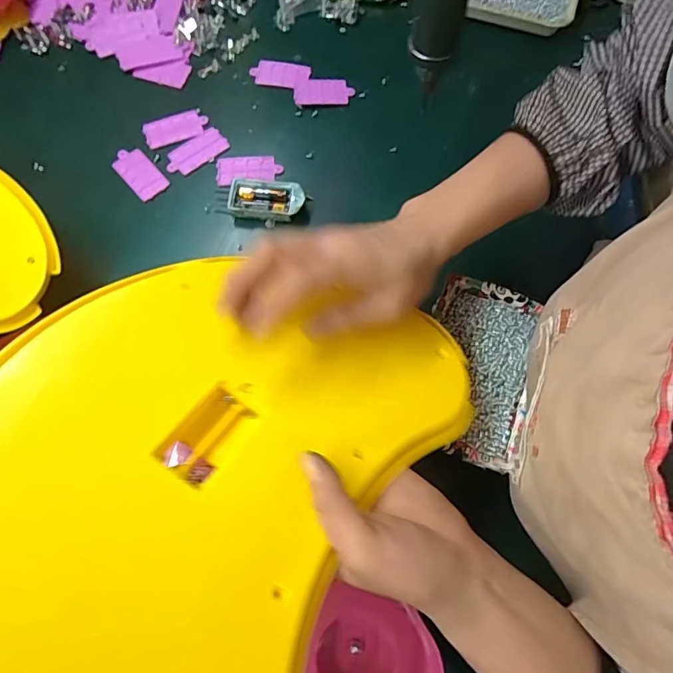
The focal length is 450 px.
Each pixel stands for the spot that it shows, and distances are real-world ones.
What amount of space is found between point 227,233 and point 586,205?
32.9cm

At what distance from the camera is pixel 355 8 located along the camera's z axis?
0.562 metres

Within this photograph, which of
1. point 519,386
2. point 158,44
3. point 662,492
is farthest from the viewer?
point 158,44

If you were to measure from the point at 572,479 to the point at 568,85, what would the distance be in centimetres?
27.3

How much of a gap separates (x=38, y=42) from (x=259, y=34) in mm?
263

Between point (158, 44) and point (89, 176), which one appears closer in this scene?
point (89, 176)

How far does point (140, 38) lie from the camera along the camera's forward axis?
1.751ft

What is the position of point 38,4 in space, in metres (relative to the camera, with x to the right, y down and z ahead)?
(-0.364, -0.405, 0.551)

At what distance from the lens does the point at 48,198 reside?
1.568ft

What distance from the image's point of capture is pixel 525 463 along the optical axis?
276 millimetres

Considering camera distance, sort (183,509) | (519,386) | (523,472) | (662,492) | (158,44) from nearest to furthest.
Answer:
(662,492) → (183,509) → (523,472) → (519,386) → (158,44)

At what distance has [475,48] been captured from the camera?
555mm

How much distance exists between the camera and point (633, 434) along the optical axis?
190mm

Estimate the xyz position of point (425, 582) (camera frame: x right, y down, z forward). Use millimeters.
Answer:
(46, 127, 233)

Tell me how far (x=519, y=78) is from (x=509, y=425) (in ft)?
1.418

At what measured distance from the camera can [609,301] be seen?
0.225 metres

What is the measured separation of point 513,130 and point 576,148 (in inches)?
1.92

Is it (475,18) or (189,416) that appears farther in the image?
(475,18)

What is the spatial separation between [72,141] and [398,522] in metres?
0.515

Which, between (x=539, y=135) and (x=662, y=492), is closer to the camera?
(x=662, y=492)

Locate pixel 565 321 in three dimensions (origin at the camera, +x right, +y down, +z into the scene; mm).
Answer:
(141, -9, 277)

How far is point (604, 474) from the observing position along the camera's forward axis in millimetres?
202

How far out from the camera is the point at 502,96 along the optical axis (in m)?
0.542
